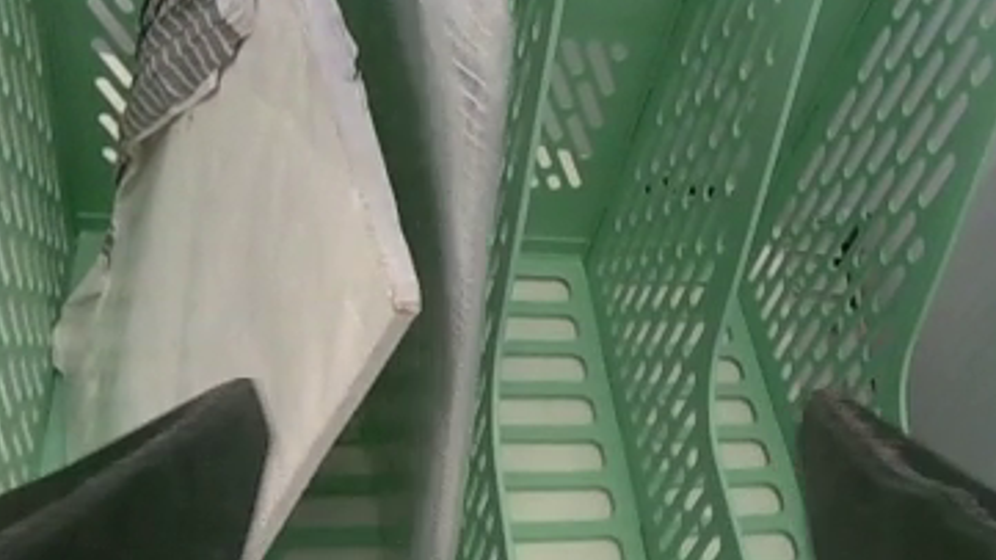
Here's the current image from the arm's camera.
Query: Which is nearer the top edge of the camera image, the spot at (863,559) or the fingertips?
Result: the fingertips
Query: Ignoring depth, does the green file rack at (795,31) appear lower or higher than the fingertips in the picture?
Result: higher
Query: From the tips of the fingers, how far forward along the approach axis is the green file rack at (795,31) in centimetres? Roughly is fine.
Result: 20 cm
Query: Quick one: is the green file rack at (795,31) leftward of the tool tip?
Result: no
